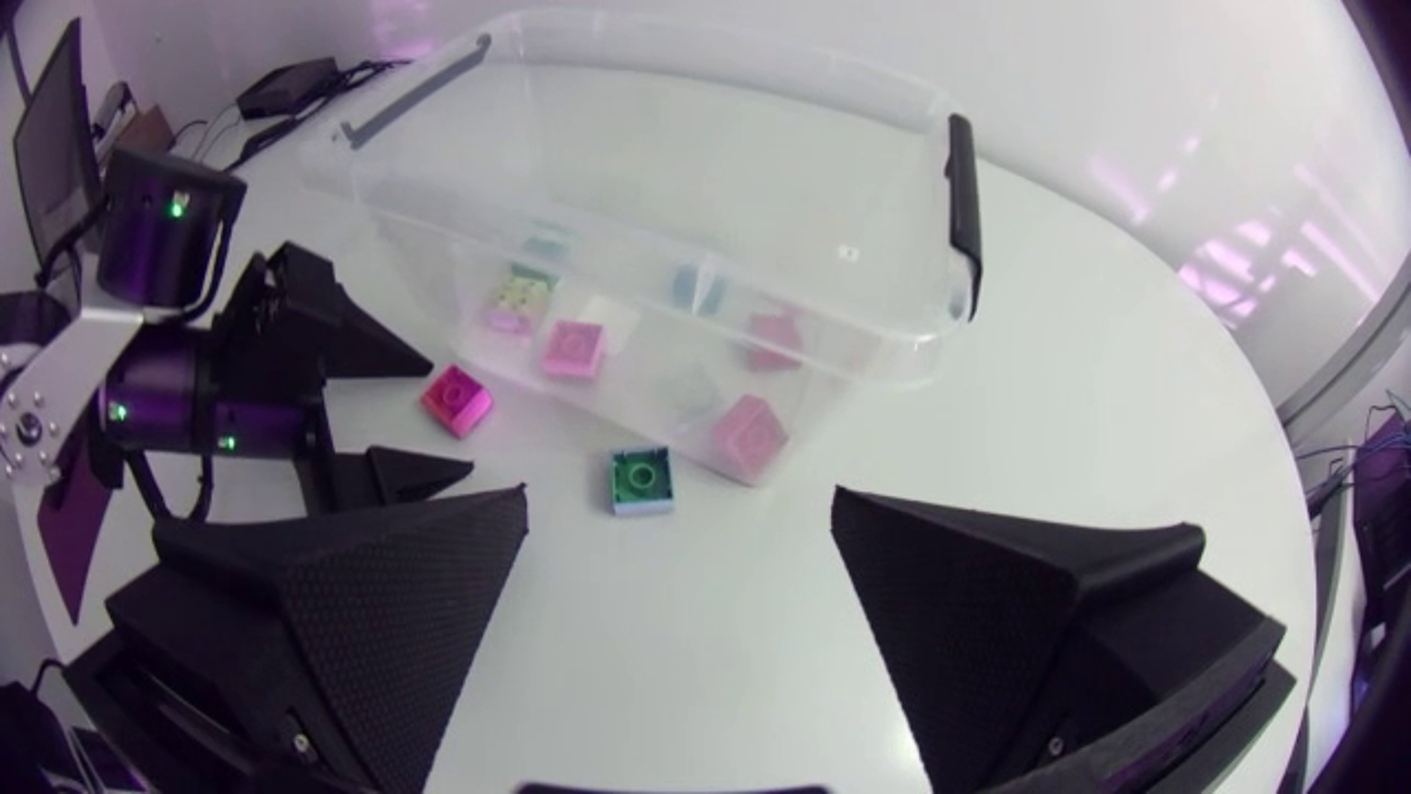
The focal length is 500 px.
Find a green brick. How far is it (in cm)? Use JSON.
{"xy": [642, 479], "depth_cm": 26.1}
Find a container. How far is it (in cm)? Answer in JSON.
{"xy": [664, 133], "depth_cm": 28.4}
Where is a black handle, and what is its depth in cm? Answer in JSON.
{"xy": [964, 210], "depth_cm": 14.0}
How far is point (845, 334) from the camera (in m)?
0.119
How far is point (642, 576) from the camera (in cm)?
24.7
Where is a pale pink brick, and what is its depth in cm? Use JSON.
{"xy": [748, 433], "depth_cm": 22.6}
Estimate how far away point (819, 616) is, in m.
0.237
